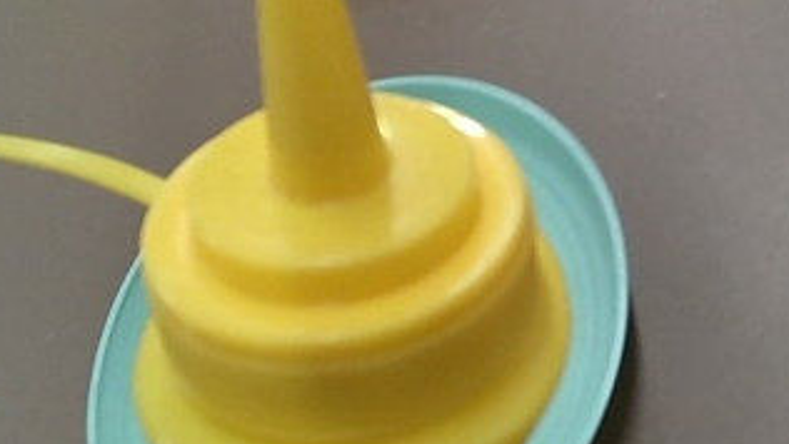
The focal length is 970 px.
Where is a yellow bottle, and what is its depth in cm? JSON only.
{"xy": [353, 347], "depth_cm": 8.7}
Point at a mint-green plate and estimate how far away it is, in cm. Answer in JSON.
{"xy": [575, 208], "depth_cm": 33.1}
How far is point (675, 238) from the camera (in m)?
0.328
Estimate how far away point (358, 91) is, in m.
0.091
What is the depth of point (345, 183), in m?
0.092
